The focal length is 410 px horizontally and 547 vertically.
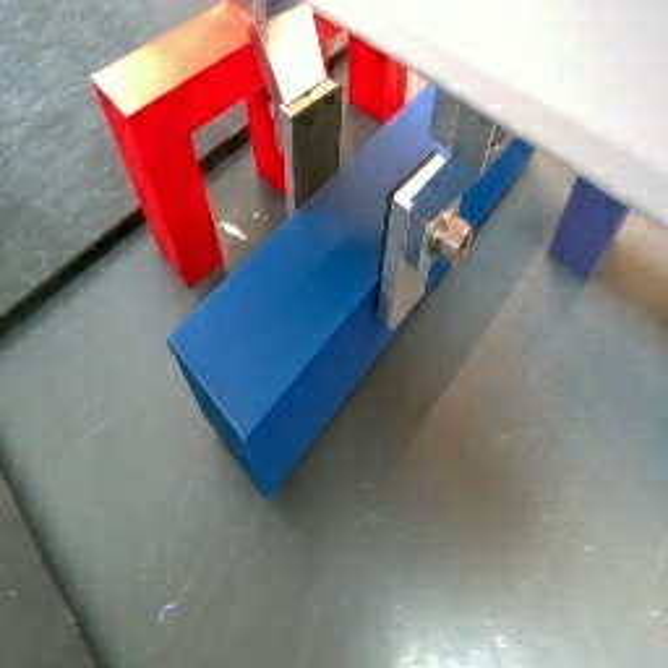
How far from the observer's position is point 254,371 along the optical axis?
5.14 inches

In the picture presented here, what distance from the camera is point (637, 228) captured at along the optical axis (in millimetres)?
196

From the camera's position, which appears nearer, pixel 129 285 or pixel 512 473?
pixel 512 473

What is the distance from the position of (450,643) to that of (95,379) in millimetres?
153

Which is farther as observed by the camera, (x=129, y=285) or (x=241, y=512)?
(x=129, y=285)

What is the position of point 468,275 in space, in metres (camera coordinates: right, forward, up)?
(0.065, 0.187, 0.021)

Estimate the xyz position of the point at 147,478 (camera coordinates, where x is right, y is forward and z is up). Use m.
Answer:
(-0.066, 0.150, -0.039)

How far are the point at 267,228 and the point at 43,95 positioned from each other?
112 mm

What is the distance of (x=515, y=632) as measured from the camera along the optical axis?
123mm

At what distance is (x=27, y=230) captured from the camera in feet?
0.603

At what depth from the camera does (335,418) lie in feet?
0.518

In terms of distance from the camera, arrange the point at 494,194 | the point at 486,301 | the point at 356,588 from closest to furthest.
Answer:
the point at 356,588
the point at 486,301
the point at 494,194

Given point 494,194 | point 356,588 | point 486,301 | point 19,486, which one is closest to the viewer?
point 356,588

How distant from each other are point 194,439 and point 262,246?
6.1 cm

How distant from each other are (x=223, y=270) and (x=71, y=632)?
0.120 m

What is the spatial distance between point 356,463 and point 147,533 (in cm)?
7.5

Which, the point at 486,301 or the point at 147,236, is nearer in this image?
the point at 486,301

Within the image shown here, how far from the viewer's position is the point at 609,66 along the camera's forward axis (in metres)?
0.054

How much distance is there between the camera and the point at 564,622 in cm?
12.3

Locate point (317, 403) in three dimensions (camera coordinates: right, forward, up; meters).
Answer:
(-0.003, 0.152, -0.018)

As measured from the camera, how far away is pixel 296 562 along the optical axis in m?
0.135

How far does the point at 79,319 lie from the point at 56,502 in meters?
0.065

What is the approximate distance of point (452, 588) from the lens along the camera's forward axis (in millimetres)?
129
